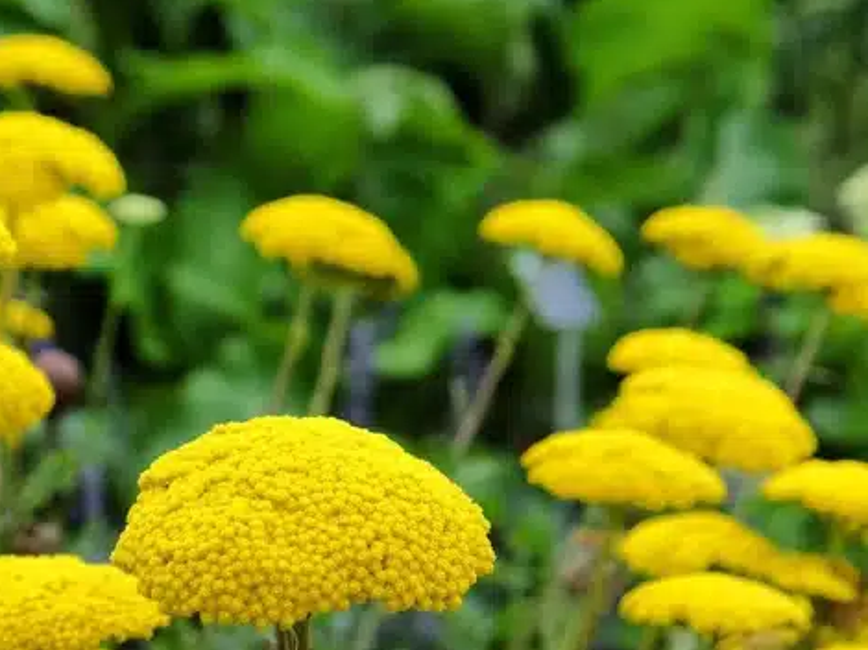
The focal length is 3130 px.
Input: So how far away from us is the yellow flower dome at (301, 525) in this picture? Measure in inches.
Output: 34.1 inches.
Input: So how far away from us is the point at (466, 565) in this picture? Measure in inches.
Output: 34.7 inches.
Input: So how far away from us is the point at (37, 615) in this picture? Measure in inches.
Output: 39.2 inches.
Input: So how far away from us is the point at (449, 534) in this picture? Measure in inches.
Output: 34.8 inches.
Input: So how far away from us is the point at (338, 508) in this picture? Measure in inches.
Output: 34.4 inches.
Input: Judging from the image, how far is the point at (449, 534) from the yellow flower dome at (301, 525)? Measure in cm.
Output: 4.6 centimetres.
